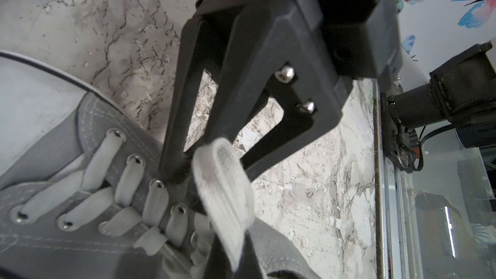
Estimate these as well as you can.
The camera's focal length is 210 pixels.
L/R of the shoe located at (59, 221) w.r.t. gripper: left
